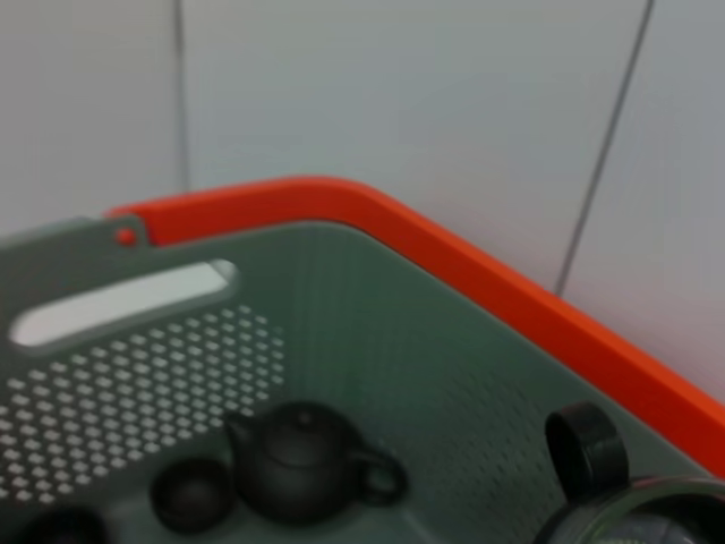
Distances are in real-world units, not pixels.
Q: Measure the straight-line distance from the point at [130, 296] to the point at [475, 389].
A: 35.5 cm
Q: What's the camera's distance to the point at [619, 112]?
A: 35.7 cm
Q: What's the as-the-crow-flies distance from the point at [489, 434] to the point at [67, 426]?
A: 22.4 cm
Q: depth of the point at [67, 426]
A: 36.8 cm
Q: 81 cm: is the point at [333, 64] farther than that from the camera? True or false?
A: false
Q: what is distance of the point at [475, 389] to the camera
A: 35.7 cm
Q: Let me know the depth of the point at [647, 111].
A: 35.0 cm
